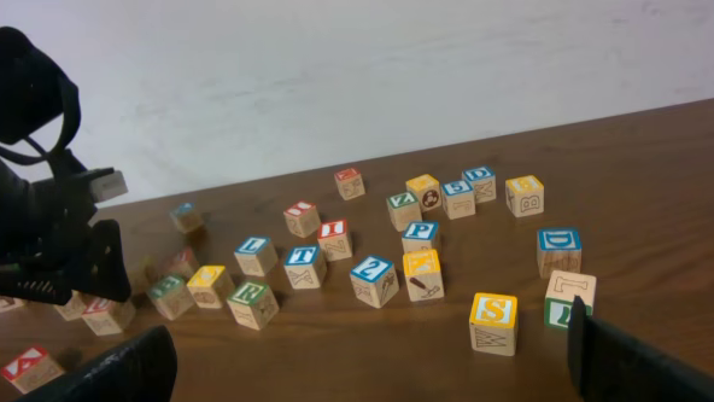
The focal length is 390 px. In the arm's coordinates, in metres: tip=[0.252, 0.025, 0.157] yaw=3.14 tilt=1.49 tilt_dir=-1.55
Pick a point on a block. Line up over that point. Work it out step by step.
Block: pixel (495, 307)
Going straight down, the gripper lands: below the picture
Error right in the picture ≈ 0.063 m
Error up in the picture ≈ 0.146 m
Picture right, in the arm's axes = (cos(yaw), sin(yaw)) = (cos(3.14), sin(3.14)) = (-1.000, 0.002)
Picture up, in the arm's axes = (-sin(yaw), cos(yaw)) = (-0.002, -1.000)
Move = error right * picture right + error up * picture up = 0.063 * (-1.000, 0.002) + 0.146 * (-0.002, -1.000) = (-0.063, -0.146) m
New position = tip + move = (0.252, 0.025) + (-0.063, -0.146) = (0.189, -0.121) m
Length of the move = sqrt((-0.063)^2 + (-0.146)^2) = 0.159 m
Already lined up (within 0.02 m)? 0.159 >= 0.02, so no
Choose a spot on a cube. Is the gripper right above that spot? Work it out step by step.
Cube: pixel (569, 285)
Going straight down, the gripper lands: below the picture
Error right in the picture ≈ 0.118 m
Error up in the picture ≈ 0.154 m
Picture right, in the arm's axes = (cos(yaw), sin(yaw)) = (cos(3.14), sin(3.14)) = (-1.000, 0.002)
Picture up, in the arm's axes = (-sin(yaw), cos(yaw)) = (-0.002, -1.000)
Move = error right * picture right + error up * picture up = 0.118 * (-1.000, 0.002) + 0.154 * (-0.002, -1.000) = (-0.118, -0.154) m
New position = tip + move = (0.252, 0.025) + (-0.118, -0.154) = (0.134, -0.129) m
Length of the move = sqrt((-0.118)^2 + (-0.154)^2) = 0.194 m
Lined up (within 0.02 m)? 0.194 >= 0.02, so no
